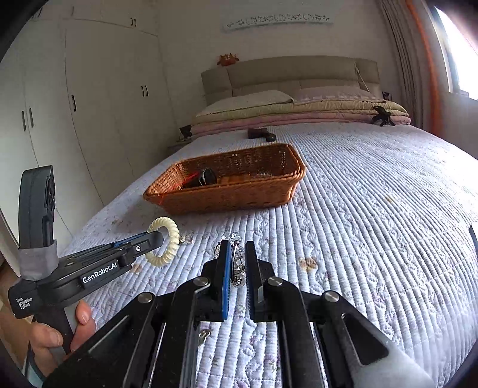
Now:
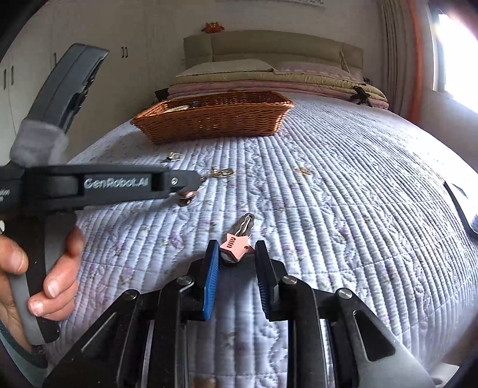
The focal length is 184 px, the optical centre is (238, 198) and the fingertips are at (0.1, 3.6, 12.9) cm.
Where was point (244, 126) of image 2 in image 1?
[255, 200]
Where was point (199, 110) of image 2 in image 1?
[206, 190]
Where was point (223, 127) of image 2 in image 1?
[233, 202]
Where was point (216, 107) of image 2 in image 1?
[223, 187]
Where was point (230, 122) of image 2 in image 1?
[240, 198]
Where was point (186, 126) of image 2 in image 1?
[196, 203]
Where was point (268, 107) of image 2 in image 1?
[278, 182]
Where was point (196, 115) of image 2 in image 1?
[204, 195]
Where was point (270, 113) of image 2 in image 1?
[280, 187]
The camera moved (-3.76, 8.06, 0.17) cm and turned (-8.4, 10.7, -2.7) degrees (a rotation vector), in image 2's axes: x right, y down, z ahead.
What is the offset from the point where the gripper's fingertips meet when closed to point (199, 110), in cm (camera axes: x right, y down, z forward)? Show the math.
Match in image 1: (206, 190)
Lens distortion: too large to triangulate
Estimated depth ≈ 25.1 cm
Right of the camera ≈ -5.9 cm
Down from the camera ≈ -13.3 cm
Offset = (right, down, depth) - fingertips = (-5.9, -13.3, 25.1) - (0.1, 3.6, 12.9) = (-6.0, -16.9, 12.2) cm
If I closed now, would that point be between the fingertips? no
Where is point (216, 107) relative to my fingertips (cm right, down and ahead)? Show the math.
Match in image 1: (223, 187)
Lens distortion: too large to triangulate
Estimated depth ≈ 25.0 cm
Right of the camera ≈ -3.3 cm
Down from the camera ≈ -13.6 cm
Offset = (right, down, depth) - fingertips = (-3.3, -13.6, 25.0) - (0.1, 3.6, 12.9) = (-3.4, -17.2, 12.1) cm
If I closed now, would that point be between the fingertips? no
